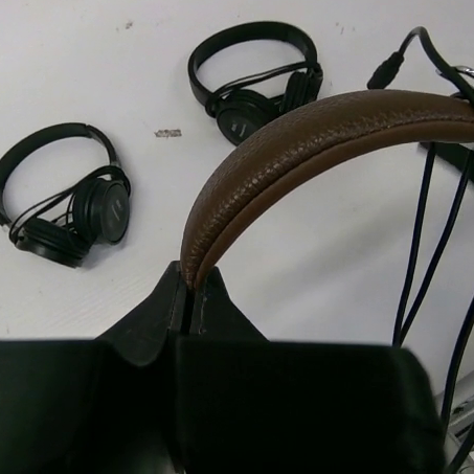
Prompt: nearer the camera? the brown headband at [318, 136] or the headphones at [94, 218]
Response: The brown headband.

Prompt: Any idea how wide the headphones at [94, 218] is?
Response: 129 millimeters.

